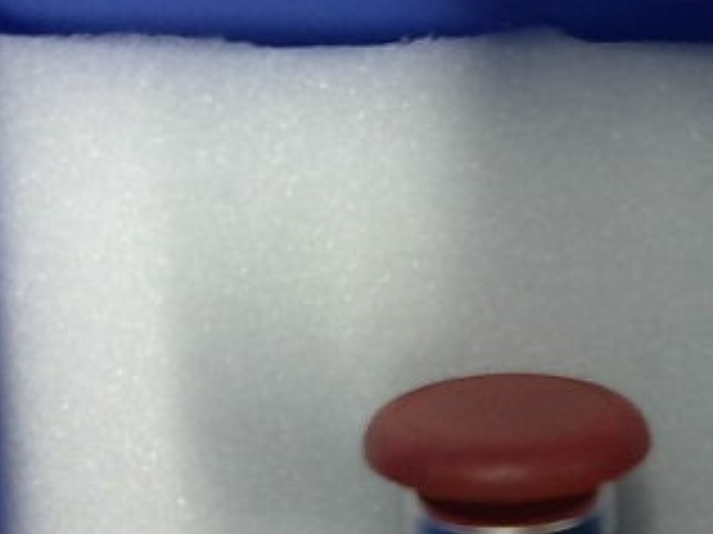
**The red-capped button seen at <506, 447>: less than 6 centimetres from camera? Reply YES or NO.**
NO.

